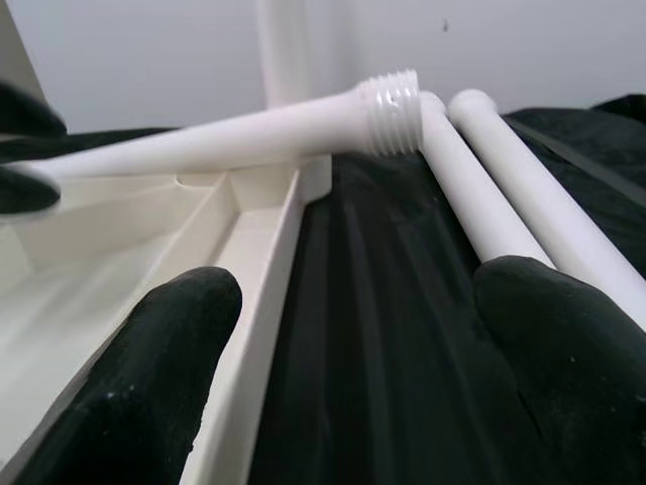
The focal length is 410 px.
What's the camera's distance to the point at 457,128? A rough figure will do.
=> 378 millimeters
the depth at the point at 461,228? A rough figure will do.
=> 283 millimeters
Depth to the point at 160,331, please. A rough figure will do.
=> 67 millimeters
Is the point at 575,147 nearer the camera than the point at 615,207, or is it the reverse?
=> The point at 615,207
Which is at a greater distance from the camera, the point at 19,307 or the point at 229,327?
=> The point at 19,307
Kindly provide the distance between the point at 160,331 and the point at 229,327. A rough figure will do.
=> 29 millimeters
